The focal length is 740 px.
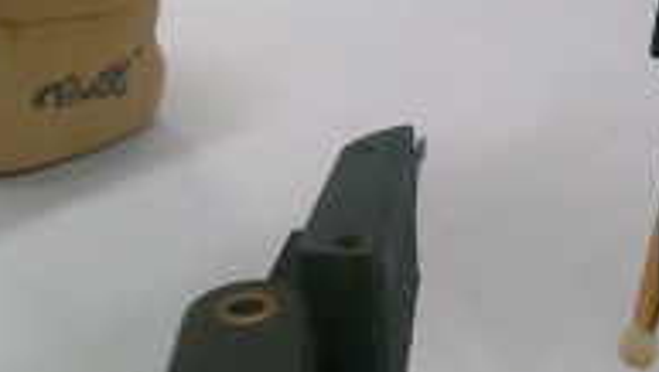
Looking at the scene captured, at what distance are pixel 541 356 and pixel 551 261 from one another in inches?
1.90

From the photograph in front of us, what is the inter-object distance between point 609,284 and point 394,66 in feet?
0.508

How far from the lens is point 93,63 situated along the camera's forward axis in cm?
25.9

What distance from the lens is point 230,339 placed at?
0.073m

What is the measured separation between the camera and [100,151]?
0.290 meters

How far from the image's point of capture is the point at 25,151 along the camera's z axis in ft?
0.866

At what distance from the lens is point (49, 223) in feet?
0.854

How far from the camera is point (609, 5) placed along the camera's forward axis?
463 millimetres

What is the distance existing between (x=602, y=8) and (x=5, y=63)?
35.5 centimetres

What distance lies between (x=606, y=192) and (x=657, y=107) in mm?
93

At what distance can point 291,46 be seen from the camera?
1.202ft

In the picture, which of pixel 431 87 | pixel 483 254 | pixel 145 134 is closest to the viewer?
pixel 483 254

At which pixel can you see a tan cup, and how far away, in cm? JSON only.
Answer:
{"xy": [29, 29], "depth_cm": 24.0}

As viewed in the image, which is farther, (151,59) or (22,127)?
(151,59)

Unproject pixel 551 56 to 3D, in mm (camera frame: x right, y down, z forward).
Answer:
(125, -73, 402)

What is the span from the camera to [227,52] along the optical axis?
35.3cm

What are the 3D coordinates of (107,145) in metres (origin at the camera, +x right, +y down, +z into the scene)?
(-0.077, -0.015, 0.285)

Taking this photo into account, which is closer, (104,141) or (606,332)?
(606,332)
